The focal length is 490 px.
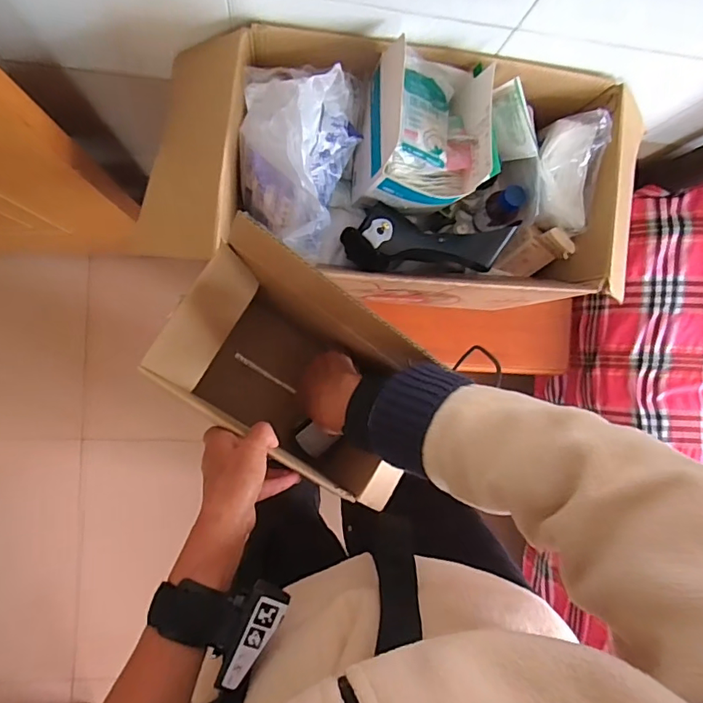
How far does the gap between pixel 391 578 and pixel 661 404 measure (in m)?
0.62

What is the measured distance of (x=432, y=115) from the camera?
1.804 ft

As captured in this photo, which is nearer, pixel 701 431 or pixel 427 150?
pixel 427 150

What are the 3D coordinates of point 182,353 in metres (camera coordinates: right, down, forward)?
(-0.151, 0.001, 0.441)

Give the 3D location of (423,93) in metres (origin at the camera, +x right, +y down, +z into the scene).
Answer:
(0.078, -0.282, 0.538)

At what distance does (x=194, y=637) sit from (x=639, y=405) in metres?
0.73

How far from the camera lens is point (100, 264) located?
1.09 metres

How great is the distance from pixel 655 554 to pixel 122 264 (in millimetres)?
1093

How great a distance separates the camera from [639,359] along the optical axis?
31.03 inches

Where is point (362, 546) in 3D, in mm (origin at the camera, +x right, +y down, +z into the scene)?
(11, 181, 456)

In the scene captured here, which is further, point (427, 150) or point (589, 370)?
point (589, 370)

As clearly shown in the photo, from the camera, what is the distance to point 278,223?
0.60 meters

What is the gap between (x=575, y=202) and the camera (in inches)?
23.93

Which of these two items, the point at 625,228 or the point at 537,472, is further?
the point at 625,228

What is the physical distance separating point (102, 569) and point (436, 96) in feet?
3.70

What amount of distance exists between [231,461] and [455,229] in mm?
451

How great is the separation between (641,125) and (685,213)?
190mm

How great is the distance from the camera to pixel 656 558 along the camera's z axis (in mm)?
228

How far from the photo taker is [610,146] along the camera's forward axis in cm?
57.4

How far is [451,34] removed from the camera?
0.54 meters

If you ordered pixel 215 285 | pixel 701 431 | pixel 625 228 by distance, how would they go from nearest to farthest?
pixel 215 285 → pixel 625 228 → pixel 701 431

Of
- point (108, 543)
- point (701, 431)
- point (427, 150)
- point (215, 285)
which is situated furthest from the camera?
point (108, 543)

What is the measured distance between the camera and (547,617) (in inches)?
15.36
